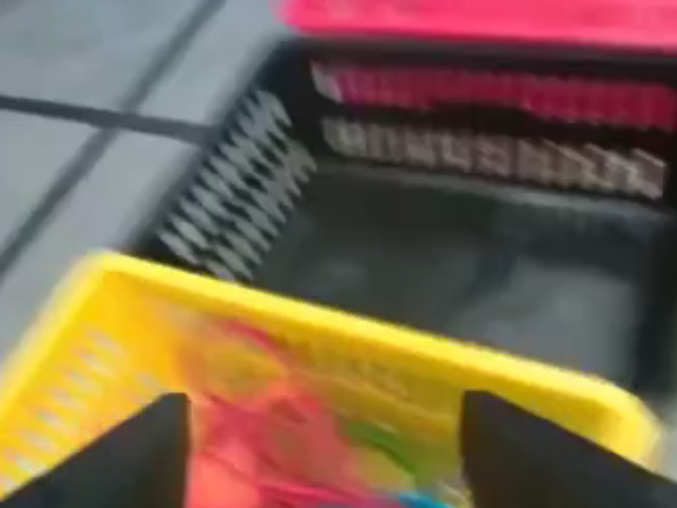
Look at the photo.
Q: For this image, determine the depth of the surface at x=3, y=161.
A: roughly 6.9 feet
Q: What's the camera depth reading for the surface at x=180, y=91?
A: roughly 6.9 feet
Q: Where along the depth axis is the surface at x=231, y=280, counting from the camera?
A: roughly 0.8 feet
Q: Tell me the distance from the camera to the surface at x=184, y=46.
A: roughly 7.4 feet
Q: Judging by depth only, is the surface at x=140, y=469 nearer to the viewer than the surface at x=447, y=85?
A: yes
